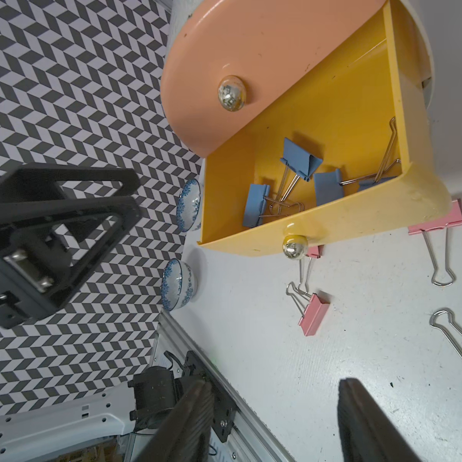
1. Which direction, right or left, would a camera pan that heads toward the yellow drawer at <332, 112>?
right
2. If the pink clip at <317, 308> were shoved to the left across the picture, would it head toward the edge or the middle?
the middle
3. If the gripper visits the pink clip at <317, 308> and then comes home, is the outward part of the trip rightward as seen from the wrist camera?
yes
